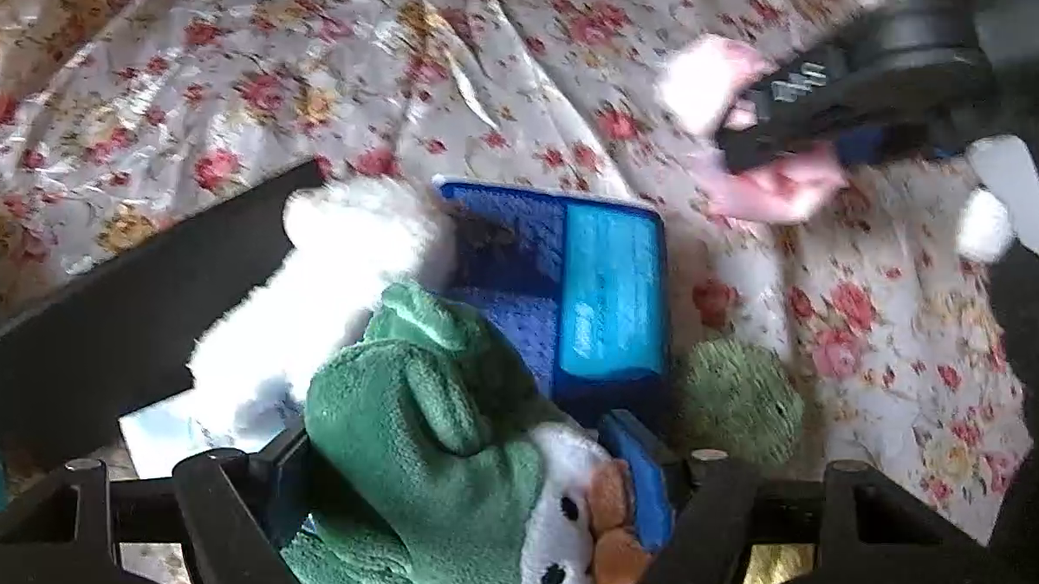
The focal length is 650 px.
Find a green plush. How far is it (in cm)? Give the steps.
Pixel: (429, 471)
Edges: (308, 435), (542, 479)
Size in pixels = sqrt((542 - 308)^2 + (479 - 435)^2) = 238 px
Actual size: about 4.5 cm
Distance = focal length * actual size / size in pixels = 650 * 4.5 / 238 = 12.3 cm
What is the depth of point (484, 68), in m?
0.358
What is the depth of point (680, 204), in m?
0.318
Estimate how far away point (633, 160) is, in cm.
33.1
